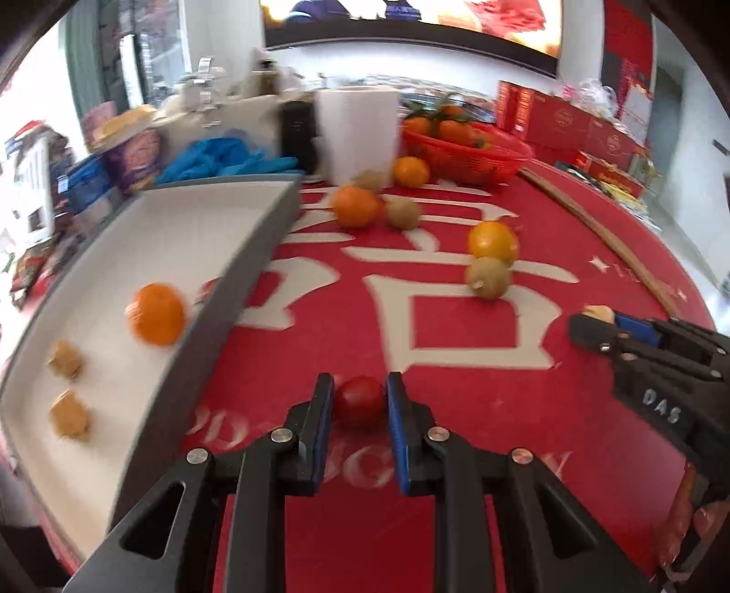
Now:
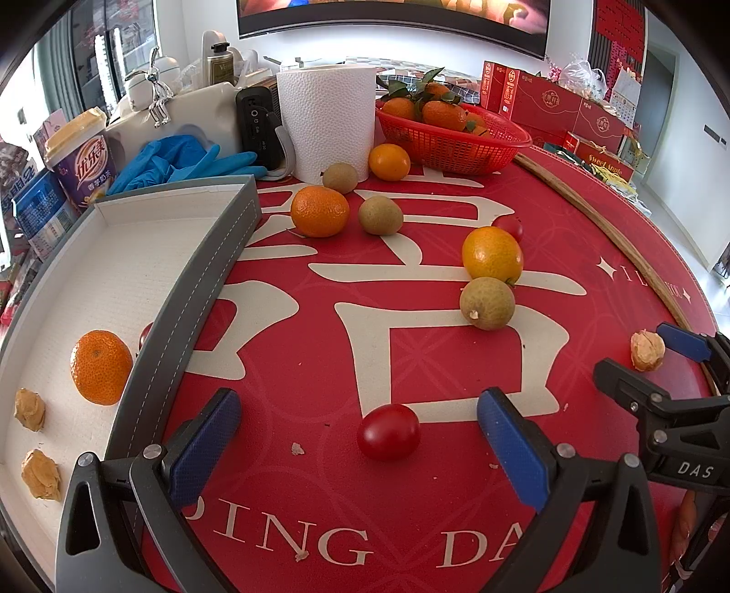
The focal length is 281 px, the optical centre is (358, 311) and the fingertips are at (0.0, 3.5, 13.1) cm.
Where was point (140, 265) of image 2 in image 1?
[190, 244]
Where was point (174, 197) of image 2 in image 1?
[225, 189]
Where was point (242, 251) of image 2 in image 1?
[285, 236]
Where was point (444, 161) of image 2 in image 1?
[457, 172]
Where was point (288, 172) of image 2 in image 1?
[322, 177]
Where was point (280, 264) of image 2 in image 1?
[319, 247]
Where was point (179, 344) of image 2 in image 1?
[234, 302]
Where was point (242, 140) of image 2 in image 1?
[283, 146]
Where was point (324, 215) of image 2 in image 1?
[358, 209]
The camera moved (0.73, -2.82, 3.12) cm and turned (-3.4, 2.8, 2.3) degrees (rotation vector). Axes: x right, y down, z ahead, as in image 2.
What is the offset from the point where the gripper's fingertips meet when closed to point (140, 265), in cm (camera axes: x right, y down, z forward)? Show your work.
In image 1: (190, 244)
Lens distortion: large, but it mostly cancels out here
Corrected for the turn = (190, 244) rotated by (3.4, -2.8, -2.3) degrees = (165, 231)
Parallax in y = 231 - 265 = -34 px
Pixels from centre = 231 - 311 = -80 px
Depth = (focal length * move down - pixels from centre * move ahead) / parallax = (281 * (-2.82) - (-80) * 3.12) / (-34) = (-792.42 - (-249.6)) / (-34) = -542.82 / (-34) = 16.0 cm
Right of the camera: about -16.2 cm
Down from the camera: about -3.3 cm
From the fingertips = (right, down, depth) - fingertips = (-16.2, -3.3, 16.0) - (0.0, 3.5, 13.1) = (-16.2, -6.8, 2.9) cm
Is that point where the fingertips would close? no
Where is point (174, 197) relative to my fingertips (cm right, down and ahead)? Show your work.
In image 1: (225, 189)
Lens distortion: too large to triangulate
Depth by eye: about 17.1 cm
Right of the camera: about -14.3 cm
Down from the camera: about -8.9 cm
From the fingertips = (right, down, depth) - fingertips = (-14.3, -8.9, 17.1) - (0.0, 3.5, 13.1) = (-14.3, -12.4, 4.0) cm
Is that point where the fingertips would close? no
